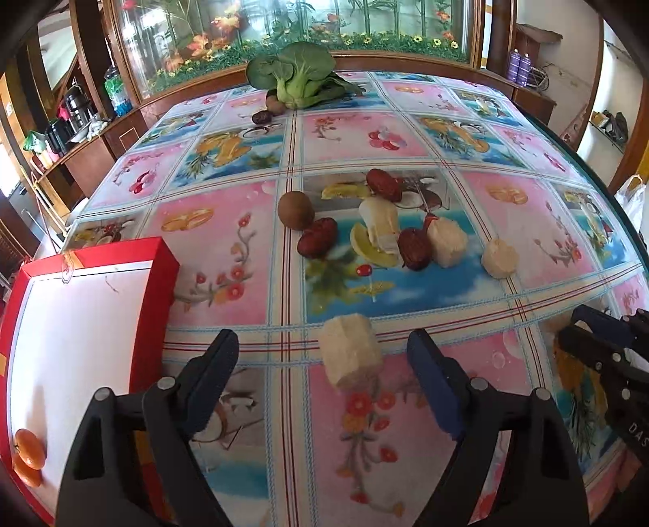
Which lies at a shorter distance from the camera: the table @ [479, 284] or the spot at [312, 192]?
the table @ [479, 284]
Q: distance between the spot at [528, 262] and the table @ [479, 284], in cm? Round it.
5 cm
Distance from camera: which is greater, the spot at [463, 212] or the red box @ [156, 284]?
the spot at [463, 212]
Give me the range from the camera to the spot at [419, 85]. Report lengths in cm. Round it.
34 cm
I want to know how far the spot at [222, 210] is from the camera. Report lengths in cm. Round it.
18 cm
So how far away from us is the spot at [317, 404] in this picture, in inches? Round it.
4 in
